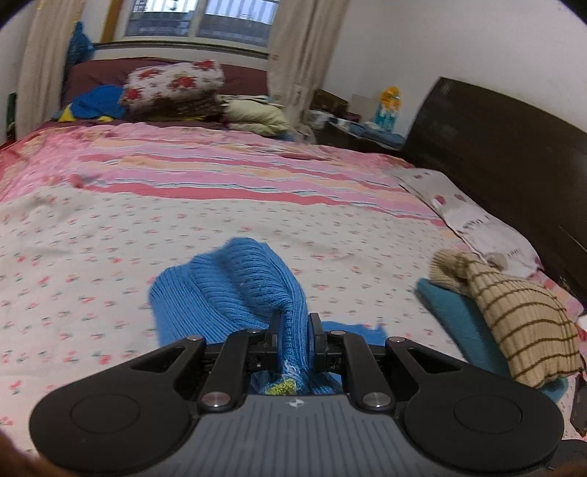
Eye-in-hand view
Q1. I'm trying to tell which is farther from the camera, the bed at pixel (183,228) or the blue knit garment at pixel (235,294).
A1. The bed.

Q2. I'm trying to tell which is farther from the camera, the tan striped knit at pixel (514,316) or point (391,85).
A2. Point (391,85).

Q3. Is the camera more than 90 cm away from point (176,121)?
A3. Yes.

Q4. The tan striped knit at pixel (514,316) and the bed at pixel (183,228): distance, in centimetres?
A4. 50.2 cm.

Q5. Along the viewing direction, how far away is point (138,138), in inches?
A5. 29.3 in.

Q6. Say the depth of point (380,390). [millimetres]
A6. 62 mm.

